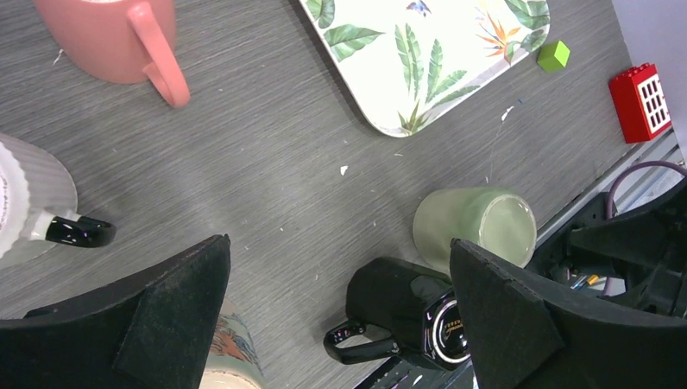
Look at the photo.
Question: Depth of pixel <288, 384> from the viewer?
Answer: 33.7 cm

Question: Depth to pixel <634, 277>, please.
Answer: 39.4 cm

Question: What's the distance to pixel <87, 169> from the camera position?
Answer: 27.9 cm

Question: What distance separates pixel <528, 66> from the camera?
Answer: 47.5 cm

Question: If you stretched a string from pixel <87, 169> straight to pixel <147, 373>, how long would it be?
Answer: 24.9 cm

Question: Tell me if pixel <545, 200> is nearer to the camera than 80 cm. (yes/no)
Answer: Yes

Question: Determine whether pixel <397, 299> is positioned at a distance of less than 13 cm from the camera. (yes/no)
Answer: No

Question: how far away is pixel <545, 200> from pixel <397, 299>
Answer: 29.4 cm

